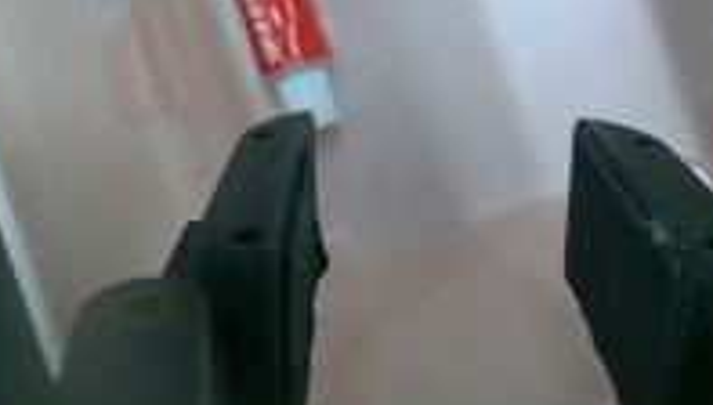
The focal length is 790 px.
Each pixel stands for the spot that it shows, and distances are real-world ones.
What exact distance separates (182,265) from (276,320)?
13 millimetres

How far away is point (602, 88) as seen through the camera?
22.2 centimetres

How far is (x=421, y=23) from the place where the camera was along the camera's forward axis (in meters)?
0.226

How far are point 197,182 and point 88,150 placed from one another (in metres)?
0.043

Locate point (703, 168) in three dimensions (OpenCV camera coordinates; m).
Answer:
(0.098, -0.010, 0.219)

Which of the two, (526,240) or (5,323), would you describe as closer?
(526,240)

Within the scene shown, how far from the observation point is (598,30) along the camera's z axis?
0.719 ft

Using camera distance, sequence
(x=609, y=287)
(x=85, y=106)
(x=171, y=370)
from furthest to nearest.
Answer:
(x=85, y=106) → (x=609, y=287) → (x=171, y=370)

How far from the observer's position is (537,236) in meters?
0.231

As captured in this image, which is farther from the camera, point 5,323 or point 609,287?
point 5,323

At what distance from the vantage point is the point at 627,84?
22.1 centimetres

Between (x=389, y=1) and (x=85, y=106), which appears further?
(x=389, y=1)

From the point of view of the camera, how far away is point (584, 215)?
97 mm

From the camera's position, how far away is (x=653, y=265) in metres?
0.077

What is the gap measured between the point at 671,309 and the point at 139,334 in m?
0.048

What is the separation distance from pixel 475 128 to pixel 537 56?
1.08 inches

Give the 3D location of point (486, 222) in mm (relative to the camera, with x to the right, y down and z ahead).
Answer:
(39, 6, 236)

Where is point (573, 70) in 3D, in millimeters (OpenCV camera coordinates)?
(63, -38, 223)

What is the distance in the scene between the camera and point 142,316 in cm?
7.0

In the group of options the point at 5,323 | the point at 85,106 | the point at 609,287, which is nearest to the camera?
the point at 609,287

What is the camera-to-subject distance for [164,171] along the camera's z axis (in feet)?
0.580

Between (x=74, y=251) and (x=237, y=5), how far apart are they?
0.113m
